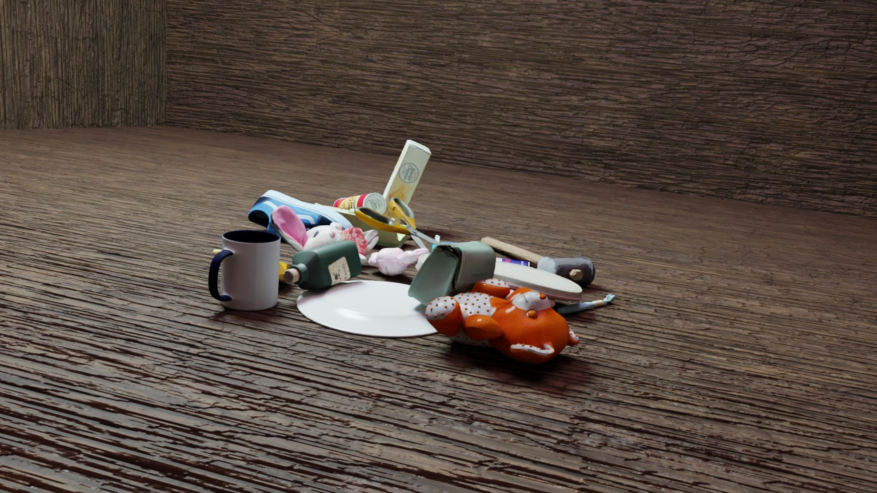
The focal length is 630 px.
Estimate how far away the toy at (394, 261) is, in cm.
108.9
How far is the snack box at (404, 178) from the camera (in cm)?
143.1
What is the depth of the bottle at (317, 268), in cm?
95.8
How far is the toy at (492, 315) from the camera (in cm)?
80.8
